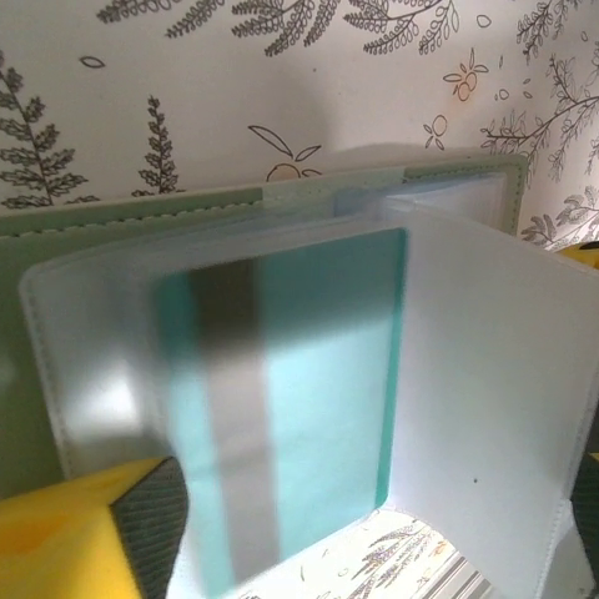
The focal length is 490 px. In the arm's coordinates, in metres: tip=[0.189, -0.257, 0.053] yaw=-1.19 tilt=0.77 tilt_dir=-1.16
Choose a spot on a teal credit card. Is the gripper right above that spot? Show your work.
Teal credit card: pixel (303, 374)
Where the gripper would land: (300, 419)
Offset right in the image ≈ 0.002 m
Offset up in the image ≈ 0.012 m
Image right, in the arm's axes = (cos(yaw), sin(yaw)) = (cos(-1.19), sin(-1.19)) = (0.372, -0.928)
Image up, in the arm's axes = (-sin(yaw), cos(yaw)) = (0.928, 0.372)
Move = offset right × image right + offset up × image up = 0.002 × (0.372, -0.928) + 0.012 × (0.928, 0.372) = (0.012, 0.003) m
Goal = tip + move = (0.189, -0.257) + (0.012, 0.003) = (0.201, -0.254) m
Distance to move = √(0.012² + 0.003²) = 0.012 m
Lined up (within 0.02 m)? 0.012 < 0.02, so yes
